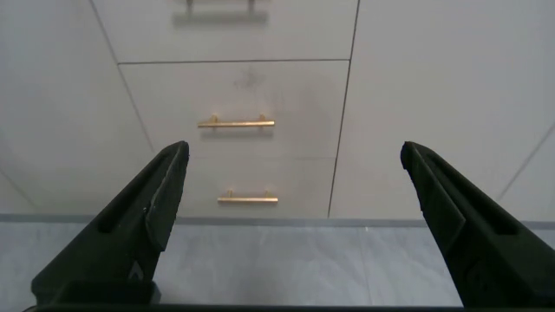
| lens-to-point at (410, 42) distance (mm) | 430 |
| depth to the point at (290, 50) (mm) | 443 |
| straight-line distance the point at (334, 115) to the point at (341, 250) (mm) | 441 |
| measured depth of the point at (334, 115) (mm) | 526 |
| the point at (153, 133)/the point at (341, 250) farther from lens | point at (341, 250) |
